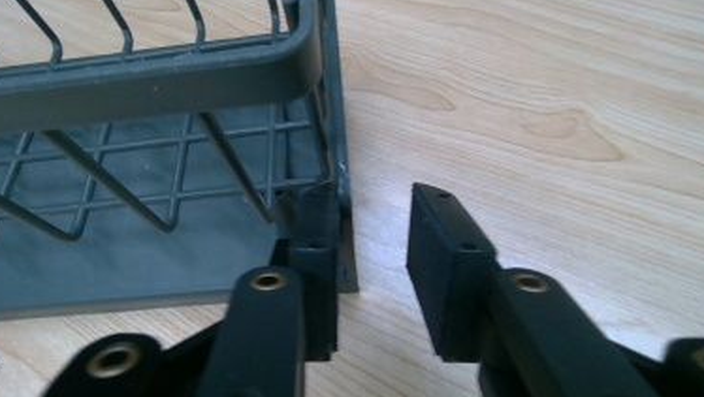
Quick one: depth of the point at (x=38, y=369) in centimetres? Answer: Roughly 13.6cm
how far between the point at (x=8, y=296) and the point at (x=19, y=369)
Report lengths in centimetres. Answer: Roughly 2.6cm
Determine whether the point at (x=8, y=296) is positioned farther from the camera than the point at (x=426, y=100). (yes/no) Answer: No
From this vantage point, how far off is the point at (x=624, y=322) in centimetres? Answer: Roughly 13.2cm
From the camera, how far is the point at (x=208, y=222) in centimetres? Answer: Roughly 14.3cm
